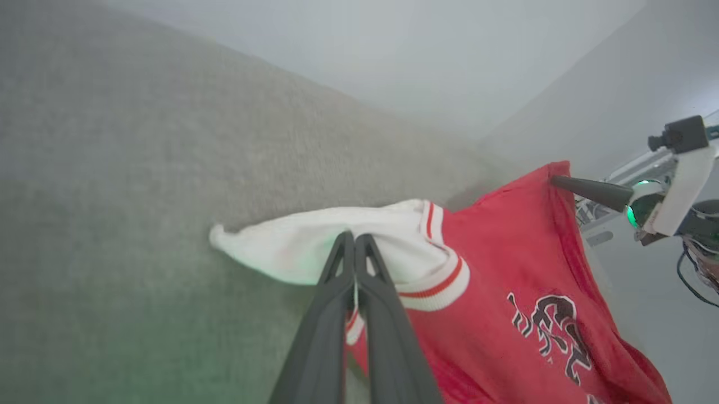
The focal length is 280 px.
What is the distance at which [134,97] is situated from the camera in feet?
0.536

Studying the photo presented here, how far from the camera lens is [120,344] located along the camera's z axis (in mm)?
102

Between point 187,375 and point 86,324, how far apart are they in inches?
1.69

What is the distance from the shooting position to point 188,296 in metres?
0.121

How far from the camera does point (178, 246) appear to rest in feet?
0.427

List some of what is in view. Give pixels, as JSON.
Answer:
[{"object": "garment", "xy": [506, 253]}]

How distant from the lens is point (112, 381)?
96mm

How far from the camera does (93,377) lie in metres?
0.094

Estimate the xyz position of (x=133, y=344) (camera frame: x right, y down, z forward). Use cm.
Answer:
(-8.8, 5.9, 10.4)

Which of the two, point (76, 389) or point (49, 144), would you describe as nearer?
point (76, 389)

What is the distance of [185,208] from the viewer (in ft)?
0.463

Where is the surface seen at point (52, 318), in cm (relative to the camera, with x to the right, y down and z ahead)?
(-11.4, 4.7, 9.6)

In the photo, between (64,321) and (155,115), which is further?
(155,115)

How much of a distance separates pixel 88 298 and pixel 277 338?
78 mm

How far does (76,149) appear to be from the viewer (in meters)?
0.132

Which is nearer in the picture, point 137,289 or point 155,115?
point 137,289

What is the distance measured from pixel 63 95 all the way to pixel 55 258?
9.7 centimetres

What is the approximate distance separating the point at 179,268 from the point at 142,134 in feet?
0.272
